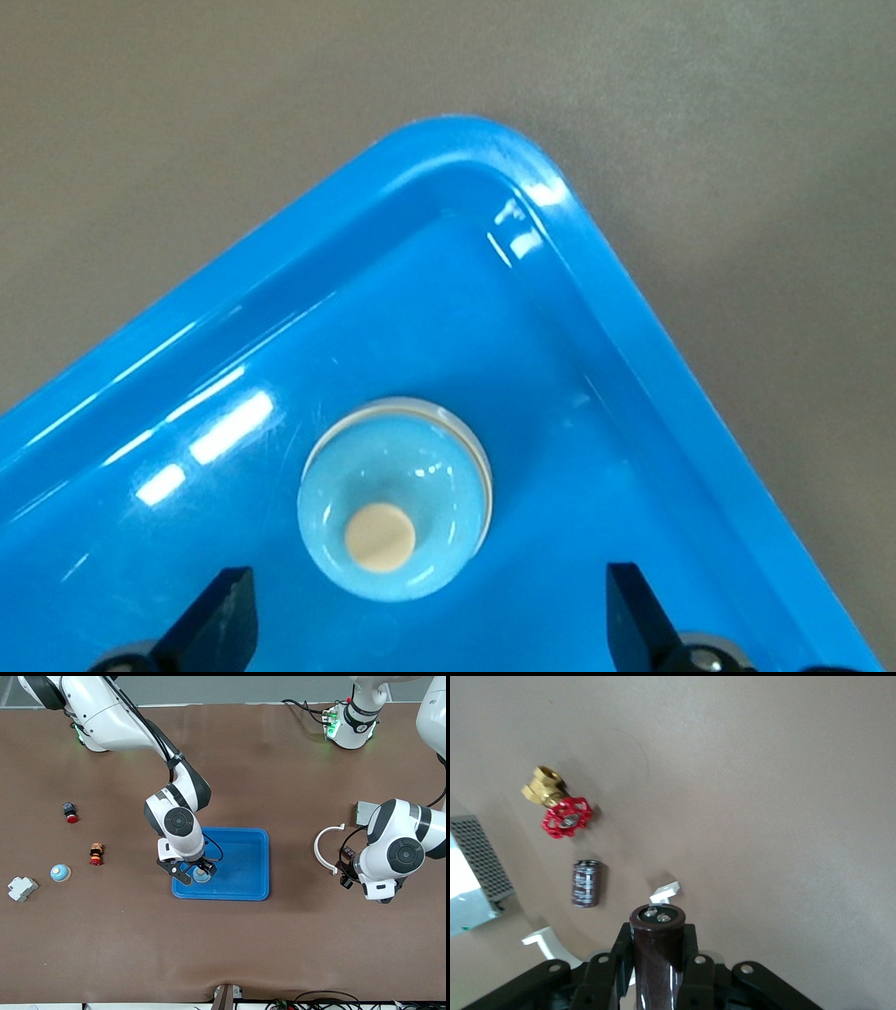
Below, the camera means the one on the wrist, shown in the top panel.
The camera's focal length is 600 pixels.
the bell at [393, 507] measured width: 0.059 m
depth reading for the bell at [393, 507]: 0.165 m
